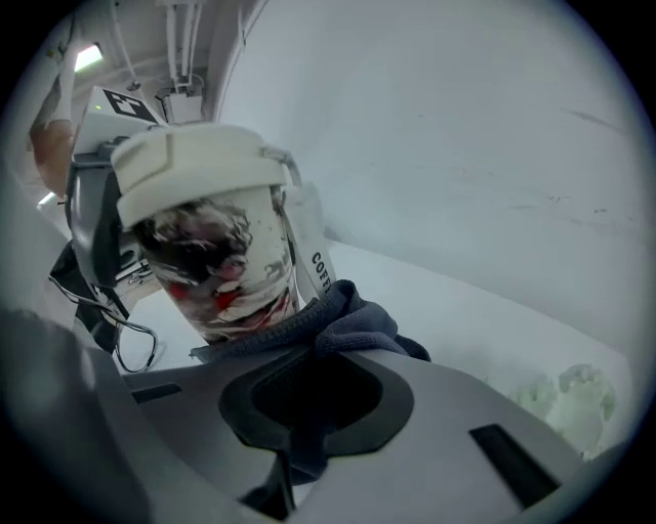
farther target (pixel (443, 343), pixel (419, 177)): pixel (419, 177)
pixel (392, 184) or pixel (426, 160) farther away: pixel (392, 184)
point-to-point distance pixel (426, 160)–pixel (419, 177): 36 mm
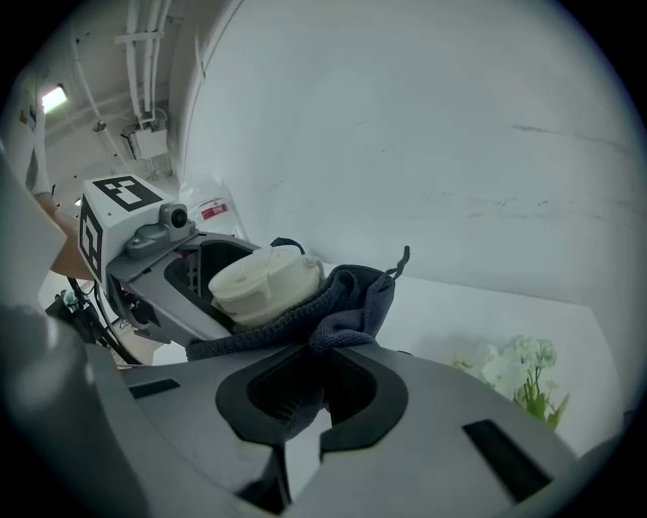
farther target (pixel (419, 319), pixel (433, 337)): pixel (419, 319)
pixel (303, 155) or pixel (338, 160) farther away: pixel (303, 155)
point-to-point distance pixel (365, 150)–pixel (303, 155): 207 mm
